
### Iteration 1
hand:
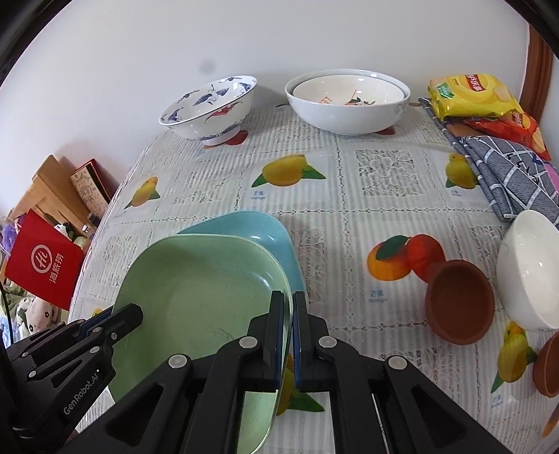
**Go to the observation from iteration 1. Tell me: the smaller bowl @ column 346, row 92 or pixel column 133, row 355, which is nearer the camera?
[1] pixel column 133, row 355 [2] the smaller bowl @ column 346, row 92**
1


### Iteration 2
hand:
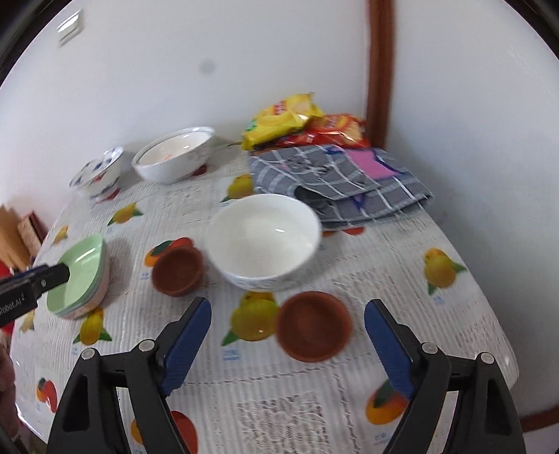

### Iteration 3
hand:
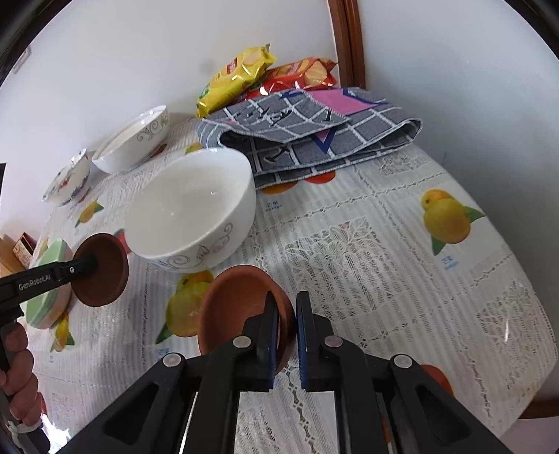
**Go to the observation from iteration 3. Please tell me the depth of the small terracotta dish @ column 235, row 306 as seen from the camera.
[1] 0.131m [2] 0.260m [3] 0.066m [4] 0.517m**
1

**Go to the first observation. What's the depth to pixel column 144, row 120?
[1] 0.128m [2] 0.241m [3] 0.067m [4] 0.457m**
4

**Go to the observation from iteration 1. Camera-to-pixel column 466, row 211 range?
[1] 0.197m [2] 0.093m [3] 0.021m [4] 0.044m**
1

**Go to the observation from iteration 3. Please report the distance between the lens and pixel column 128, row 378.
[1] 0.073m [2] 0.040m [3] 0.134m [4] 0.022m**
3

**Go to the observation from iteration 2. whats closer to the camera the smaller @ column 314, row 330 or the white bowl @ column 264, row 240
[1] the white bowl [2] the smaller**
2

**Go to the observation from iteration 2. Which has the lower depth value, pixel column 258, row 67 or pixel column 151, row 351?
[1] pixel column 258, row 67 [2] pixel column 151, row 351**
2

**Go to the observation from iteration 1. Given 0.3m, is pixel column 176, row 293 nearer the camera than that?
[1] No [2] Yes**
2

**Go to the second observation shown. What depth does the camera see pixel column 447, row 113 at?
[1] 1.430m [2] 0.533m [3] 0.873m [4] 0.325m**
4

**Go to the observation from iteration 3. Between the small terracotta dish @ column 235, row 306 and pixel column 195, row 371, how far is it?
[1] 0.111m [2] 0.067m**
2

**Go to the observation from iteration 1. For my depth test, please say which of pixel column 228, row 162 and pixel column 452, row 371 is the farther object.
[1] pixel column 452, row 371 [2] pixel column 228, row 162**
2

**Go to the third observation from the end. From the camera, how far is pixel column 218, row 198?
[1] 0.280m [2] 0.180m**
1

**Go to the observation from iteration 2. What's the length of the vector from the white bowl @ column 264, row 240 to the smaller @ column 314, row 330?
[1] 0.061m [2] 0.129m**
2

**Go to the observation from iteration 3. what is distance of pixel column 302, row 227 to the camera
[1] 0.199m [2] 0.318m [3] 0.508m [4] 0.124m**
1

